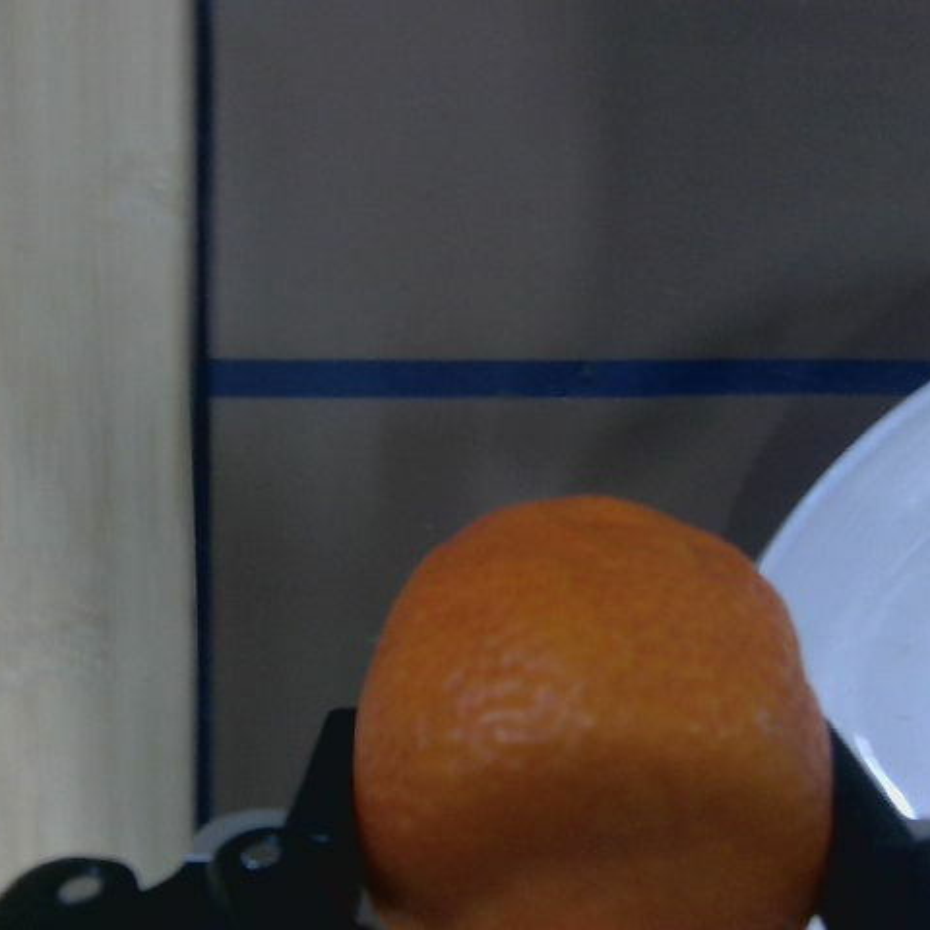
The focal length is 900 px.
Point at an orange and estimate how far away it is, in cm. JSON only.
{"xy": [595, 741], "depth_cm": 10.8}
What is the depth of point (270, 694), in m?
0.250
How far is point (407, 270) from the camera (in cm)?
22.4
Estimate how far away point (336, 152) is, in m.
0.214
